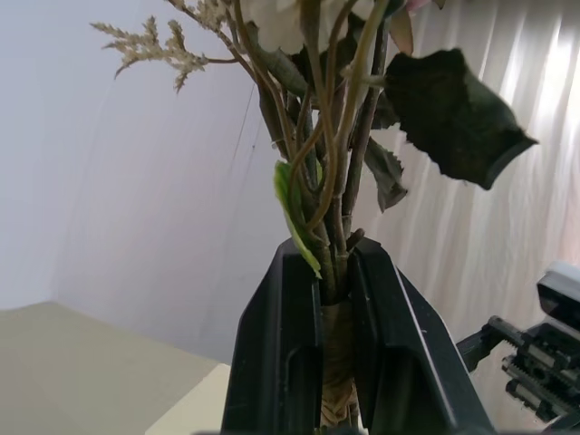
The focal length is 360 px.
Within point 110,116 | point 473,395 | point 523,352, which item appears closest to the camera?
point 473,395

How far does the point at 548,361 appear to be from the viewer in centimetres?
24.5

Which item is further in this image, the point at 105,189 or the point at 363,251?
the point at 105,189

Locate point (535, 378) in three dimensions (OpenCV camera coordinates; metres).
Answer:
(0.176, 0.115, 0.255)

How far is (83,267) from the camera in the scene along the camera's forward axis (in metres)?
0.811

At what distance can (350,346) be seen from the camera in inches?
2.95

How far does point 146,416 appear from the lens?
0.466m

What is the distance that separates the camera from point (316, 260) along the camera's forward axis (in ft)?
0.243

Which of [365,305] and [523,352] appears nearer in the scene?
[365,305]

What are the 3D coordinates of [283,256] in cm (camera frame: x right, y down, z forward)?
(-0.2, 0.8, 7.5)

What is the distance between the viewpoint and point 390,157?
96 mm

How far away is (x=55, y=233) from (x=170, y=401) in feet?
1.470

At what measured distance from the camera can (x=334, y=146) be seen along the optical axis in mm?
69

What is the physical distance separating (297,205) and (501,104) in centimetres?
4.7

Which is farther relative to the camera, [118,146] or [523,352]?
[118,146]

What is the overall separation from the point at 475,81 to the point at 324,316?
0.057m

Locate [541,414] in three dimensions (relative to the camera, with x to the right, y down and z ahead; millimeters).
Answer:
(177, 138, 250)

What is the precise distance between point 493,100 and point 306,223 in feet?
0.150

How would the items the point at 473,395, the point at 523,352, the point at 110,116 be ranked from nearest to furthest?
the point at 473,395 < the point at 523,352 < the point at 110,116

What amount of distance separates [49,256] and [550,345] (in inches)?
32.87

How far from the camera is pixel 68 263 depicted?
774mm

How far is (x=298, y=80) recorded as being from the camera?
71mm
